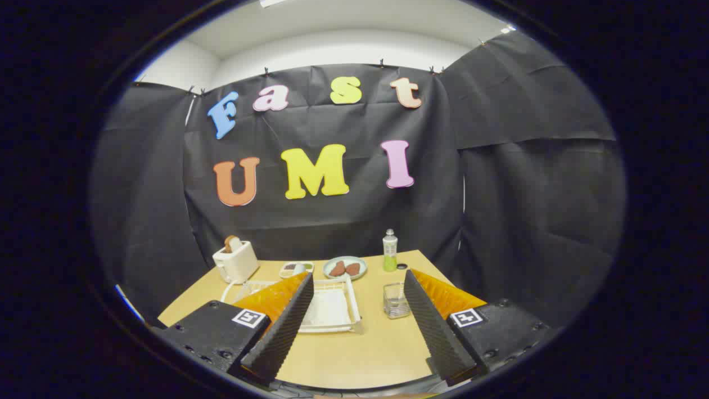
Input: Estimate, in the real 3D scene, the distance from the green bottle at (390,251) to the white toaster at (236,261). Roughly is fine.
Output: 66 centimetres.
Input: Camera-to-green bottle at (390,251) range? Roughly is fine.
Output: 72 centimetres.
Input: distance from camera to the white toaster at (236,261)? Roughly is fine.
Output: 59 centimetres.
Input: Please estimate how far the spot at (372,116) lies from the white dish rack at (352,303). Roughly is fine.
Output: 103 centimetres.
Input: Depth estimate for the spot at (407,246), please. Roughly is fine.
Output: 105 centimetres.
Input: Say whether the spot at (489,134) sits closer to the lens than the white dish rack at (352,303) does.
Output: Nope.
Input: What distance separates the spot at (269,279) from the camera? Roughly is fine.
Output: 66 centimetres.
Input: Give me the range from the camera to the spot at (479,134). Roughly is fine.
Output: 76 centimetres.
